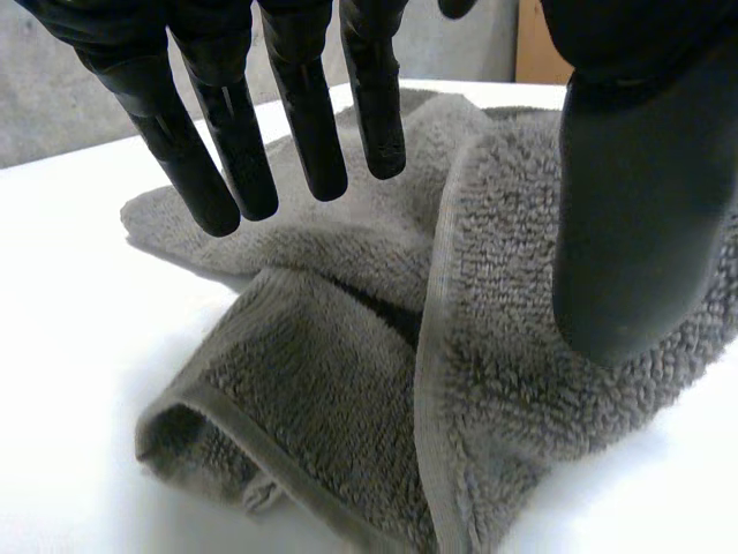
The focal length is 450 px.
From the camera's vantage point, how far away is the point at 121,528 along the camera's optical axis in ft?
0.515

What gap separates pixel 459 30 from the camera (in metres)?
1.082

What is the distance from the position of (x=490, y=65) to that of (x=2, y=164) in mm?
1104

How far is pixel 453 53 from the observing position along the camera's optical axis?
1.098 metres

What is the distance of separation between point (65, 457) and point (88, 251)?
0.197 meters

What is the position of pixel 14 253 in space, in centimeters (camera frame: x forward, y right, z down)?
(34.1, -27.0, -2.1)

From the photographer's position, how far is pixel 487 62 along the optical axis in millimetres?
1198

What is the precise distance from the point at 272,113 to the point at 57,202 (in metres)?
0.363

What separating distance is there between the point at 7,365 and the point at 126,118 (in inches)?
21.16

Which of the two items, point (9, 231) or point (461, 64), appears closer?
point (9, 231)

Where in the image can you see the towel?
[347, 394]

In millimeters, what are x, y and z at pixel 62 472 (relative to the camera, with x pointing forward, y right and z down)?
(178, -122, 76)

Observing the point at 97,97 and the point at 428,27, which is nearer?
the point at 97,97

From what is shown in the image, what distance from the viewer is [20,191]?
0.485 m

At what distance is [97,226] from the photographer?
14.66 inches

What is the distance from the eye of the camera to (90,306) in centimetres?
27.2

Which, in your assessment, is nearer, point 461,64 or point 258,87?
point 258,87

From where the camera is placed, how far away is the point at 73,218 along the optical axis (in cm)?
39.5
